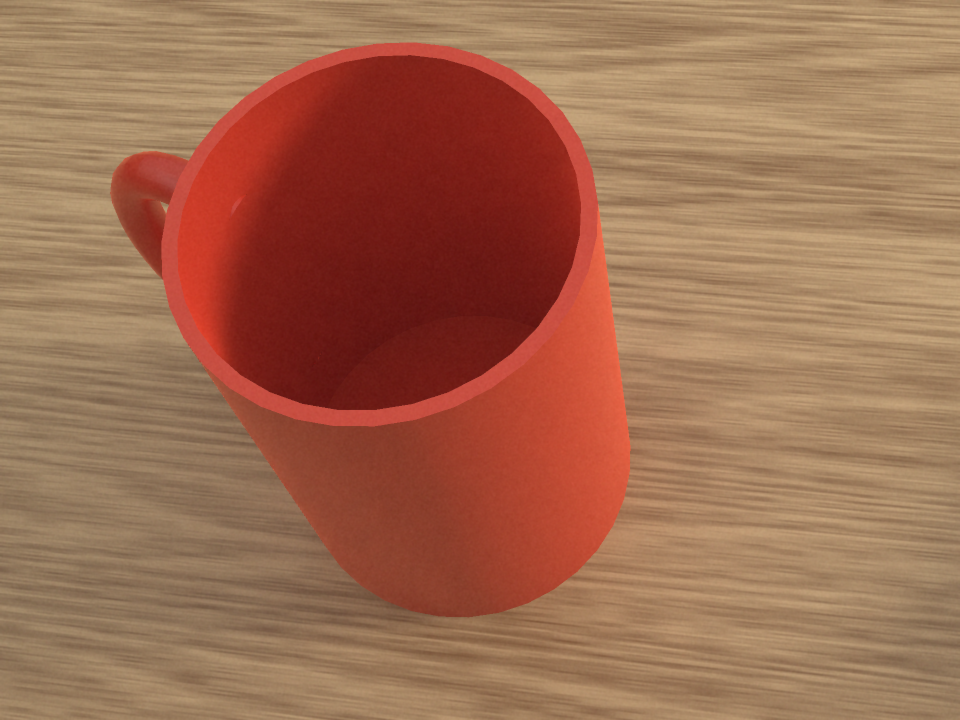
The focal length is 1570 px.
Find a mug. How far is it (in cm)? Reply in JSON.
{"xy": [402, 295], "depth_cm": 38.0}
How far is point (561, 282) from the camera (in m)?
0.35
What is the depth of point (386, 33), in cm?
44.2
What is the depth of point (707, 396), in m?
0.38
